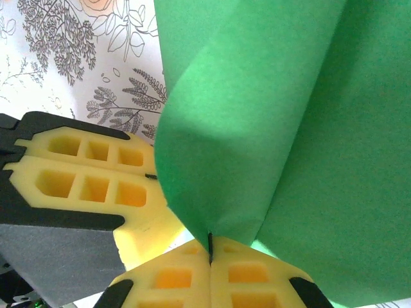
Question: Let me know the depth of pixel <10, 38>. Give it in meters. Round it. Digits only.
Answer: 0.18

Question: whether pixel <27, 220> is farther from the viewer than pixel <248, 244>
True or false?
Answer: false

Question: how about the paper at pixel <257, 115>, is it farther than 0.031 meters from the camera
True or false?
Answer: true

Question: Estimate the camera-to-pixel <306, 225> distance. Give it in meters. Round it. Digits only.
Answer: 0.08

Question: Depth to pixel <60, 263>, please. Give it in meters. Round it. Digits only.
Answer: 0.08

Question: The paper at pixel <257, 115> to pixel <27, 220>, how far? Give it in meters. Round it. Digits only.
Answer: 0.07

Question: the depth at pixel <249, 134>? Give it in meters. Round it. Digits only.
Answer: 0.07

